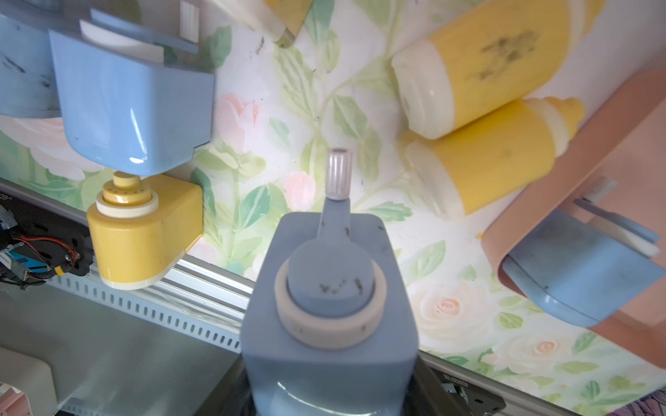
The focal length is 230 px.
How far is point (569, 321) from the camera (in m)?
0.173
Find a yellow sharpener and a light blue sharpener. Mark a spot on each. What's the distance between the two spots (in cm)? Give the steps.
Yellow sharpener: at (144, 215), depth ≈ 16.8 cm
Light blue sharpener: at (135, 106), depth ≈ 12.9 cm
Difference across the image ≈ 6.2 cm
Depth difference = 16.8 − 12.9 = 3.9 cm
Straight-line distance = √(difference across the image² + depth difference²) = √(6.2² + 3.9²) = 7.3 cm
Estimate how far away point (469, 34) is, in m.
0.100
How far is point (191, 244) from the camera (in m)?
0.233
